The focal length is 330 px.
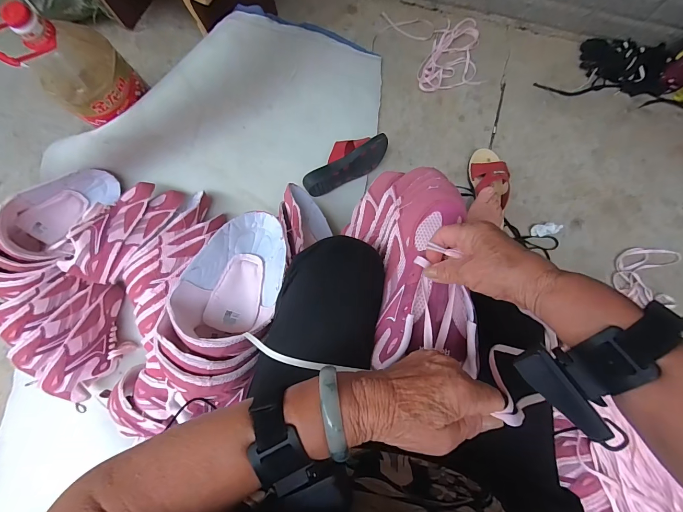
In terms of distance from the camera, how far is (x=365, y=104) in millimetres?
849

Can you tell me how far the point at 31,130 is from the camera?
880 mm

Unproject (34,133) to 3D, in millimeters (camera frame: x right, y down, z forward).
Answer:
(-827, -330, 877)

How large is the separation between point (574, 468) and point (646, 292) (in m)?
0.459

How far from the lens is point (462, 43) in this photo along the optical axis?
86.7cm

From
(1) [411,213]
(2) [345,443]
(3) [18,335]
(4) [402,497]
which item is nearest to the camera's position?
(2) [345,443]

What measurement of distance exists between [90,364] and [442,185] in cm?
76.8

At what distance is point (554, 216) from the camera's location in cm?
80.1

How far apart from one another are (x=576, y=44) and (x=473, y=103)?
0.994ft

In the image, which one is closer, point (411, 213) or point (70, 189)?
point (411, 213)

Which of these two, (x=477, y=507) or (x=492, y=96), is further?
(x=492, y=96)

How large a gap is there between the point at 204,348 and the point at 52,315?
470mm

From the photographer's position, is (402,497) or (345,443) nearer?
(345,443)

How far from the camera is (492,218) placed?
2.434 ft

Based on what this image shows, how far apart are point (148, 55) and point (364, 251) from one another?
92.8 cm

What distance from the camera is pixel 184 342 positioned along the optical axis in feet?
1.471

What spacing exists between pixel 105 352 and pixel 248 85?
679 mm

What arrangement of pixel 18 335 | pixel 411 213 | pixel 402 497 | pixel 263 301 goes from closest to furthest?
pixel 402 497 < pixel 411 213 < pixel 263 301 < pixel 18 335

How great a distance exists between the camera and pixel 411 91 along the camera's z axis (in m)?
0.855

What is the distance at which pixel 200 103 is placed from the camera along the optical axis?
0.726 m

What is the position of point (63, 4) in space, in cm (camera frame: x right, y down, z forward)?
(-70.0, -63.4, 82.0)

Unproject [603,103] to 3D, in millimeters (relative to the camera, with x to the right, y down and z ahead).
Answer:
(668, -388, 828)

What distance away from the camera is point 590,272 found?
2.591 ft
